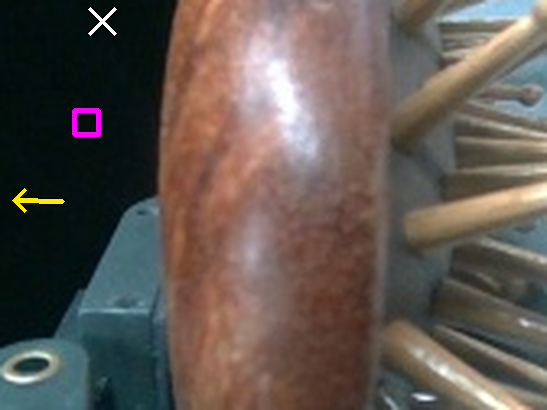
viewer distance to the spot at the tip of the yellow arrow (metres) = 1.3
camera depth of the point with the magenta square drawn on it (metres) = 1.3
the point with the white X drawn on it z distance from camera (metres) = 1.3
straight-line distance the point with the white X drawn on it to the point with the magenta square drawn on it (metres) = 0.2
